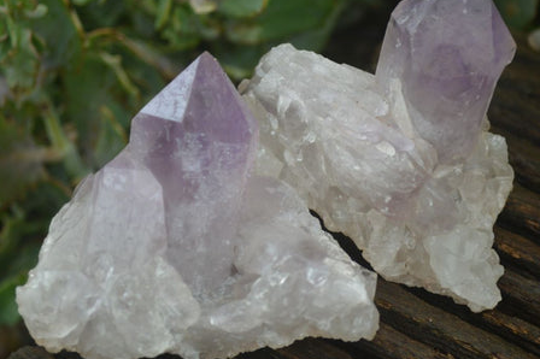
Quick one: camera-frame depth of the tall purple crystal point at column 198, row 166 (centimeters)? 34.8 cm
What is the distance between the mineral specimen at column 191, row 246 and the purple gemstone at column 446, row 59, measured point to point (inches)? 3.4 in
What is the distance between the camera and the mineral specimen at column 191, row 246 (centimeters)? 35.5 cm
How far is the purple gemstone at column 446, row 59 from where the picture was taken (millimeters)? 366 mm
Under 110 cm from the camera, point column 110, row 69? yep
